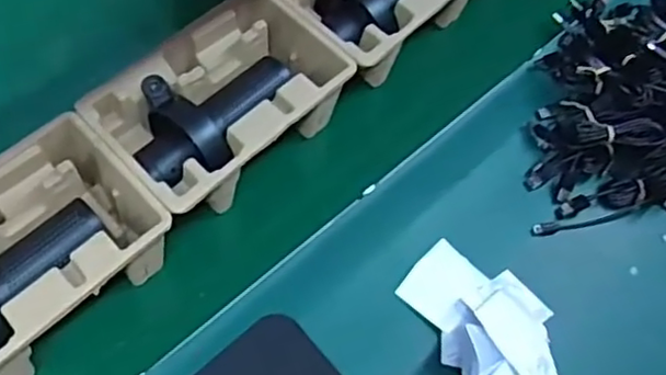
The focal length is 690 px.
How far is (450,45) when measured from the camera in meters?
0.81

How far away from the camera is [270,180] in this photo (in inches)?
27.86

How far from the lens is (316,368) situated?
2.060 ft

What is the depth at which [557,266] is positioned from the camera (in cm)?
69.4

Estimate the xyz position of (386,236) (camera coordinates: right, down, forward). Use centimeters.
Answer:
(5.0, 4.5, 68.5)

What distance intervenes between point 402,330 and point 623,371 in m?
0.21

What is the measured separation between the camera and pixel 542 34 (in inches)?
32.46

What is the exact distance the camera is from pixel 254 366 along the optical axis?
24.42 inches

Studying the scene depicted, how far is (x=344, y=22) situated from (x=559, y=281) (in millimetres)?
329

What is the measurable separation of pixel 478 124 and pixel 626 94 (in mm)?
148

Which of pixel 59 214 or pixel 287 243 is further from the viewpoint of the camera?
pixel 287 243

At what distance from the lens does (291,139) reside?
727mm

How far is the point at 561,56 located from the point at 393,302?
34.1cm

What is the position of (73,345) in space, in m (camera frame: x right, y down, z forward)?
(-0.239, 0.144, 0.639)

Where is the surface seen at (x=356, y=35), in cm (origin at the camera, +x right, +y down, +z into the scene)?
(2.3, -15.4, 69.2)

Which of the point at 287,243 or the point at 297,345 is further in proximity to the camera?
the point at 287,243

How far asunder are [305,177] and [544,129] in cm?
25.8

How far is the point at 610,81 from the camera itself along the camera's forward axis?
28.91 inches

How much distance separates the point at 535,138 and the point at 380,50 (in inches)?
8.09

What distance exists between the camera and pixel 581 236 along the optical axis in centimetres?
71.0
